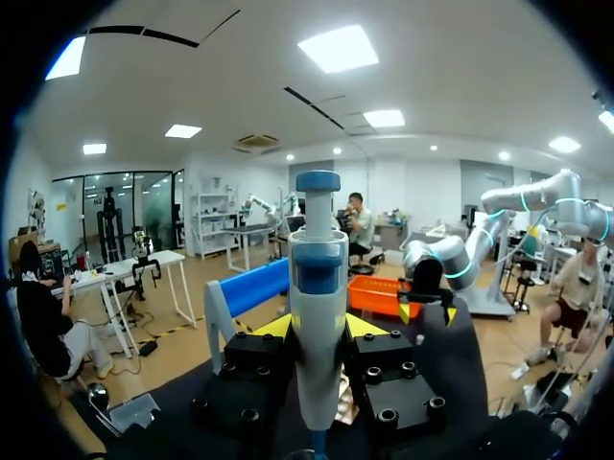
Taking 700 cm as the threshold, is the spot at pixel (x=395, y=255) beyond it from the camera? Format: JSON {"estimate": false}
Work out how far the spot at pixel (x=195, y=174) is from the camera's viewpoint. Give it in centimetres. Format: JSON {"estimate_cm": 411.3}
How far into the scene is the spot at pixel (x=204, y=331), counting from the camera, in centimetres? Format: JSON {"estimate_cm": 163.2}
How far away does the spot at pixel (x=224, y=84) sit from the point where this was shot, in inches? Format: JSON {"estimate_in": 66.4}
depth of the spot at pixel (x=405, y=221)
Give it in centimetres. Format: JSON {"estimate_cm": 414.5}
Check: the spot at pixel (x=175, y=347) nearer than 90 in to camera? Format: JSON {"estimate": true}
